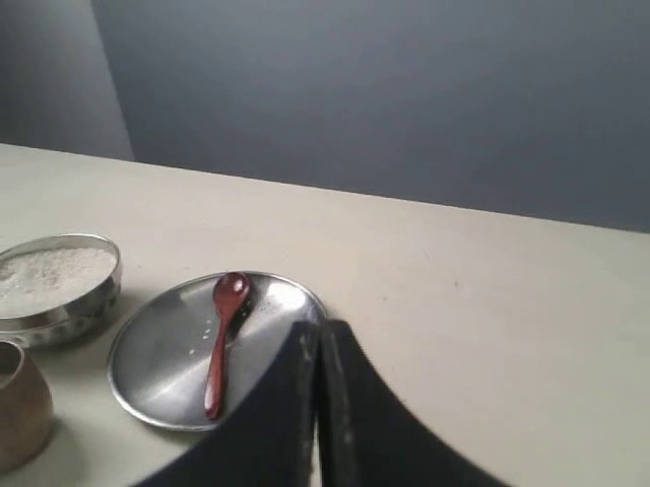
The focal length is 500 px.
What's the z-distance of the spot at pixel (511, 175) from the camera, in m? 0.869 meters
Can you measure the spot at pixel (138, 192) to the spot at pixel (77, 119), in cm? 68.4 centimeters
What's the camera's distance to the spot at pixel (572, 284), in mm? 545 millimeters
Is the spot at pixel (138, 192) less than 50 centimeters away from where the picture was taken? nope
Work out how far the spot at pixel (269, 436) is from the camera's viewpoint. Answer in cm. 7.0 centimeters
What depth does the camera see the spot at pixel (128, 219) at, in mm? 700 millimeters
